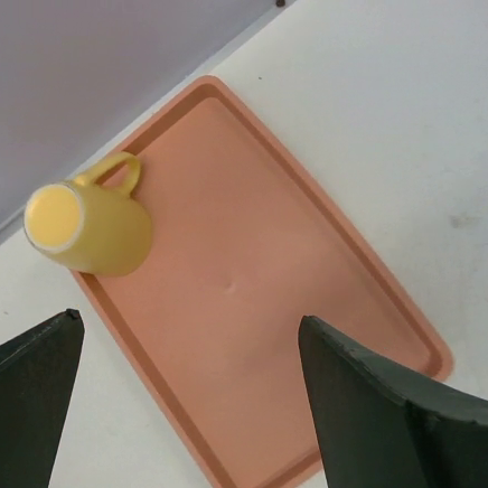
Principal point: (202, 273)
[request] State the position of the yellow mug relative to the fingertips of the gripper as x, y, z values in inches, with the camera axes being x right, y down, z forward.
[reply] (-3.2, -2.1, 7.3)
